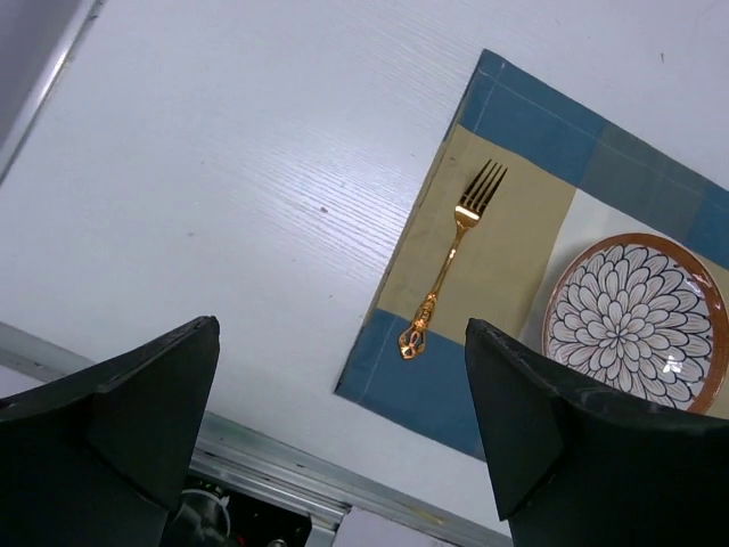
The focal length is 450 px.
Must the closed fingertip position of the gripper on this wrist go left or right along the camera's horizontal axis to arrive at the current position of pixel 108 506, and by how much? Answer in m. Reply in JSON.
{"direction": "left", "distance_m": 0.042}

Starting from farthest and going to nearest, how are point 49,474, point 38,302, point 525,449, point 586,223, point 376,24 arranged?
point 586,223, point 376,24, point 38,302, point 525,449, point 49,474

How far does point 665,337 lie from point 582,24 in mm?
339

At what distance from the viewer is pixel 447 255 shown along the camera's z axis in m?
0.43

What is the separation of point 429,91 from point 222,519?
0.43 m

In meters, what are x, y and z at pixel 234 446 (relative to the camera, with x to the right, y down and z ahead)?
(-0.109, 0.150, 0.396)

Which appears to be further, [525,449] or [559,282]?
[559,282]

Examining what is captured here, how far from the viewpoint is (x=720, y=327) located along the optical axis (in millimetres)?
443

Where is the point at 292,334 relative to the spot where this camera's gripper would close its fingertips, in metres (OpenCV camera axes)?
(-0.053, 0.035, 0.257)

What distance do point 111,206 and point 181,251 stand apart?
7.0 centimetres

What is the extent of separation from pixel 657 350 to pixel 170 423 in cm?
50.2

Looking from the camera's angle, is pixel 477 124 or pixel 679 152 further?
pixel 679 152

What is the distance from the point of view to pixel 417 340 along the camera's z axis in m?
0.42

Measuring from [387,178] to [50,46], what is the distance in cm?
31.7

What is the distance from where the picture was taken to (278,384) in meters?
0.40

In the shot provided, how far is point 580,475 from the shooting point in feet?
0.24

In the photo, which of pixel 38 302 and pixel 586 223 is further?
pixel 586 223

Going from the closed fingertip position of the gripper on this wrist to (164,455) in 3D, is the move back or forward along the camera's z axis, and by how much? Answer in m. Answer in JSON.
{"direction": "back", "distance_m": 0.041}

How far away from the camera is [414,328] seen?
1.383 ft

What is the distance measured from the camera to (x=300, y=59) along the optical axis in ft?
1.36

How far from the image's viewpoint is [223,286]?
1.307 ft

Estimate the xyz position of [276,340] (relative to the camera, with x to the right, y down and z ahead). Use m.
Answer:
(-0.072, 0.056, 0.404)

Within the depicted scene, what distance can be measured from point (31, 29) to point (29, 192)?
141 millimetres

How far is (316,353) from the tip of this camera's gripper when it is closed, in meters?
0.27

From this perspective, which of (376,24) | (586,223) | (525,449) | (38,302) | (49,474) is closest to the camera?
(49,474)

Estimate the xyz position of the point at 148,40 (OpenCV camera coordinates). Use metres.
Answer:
(-0.184, -0.211, 0.393)

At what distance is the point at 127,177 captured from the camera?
1.272 feet
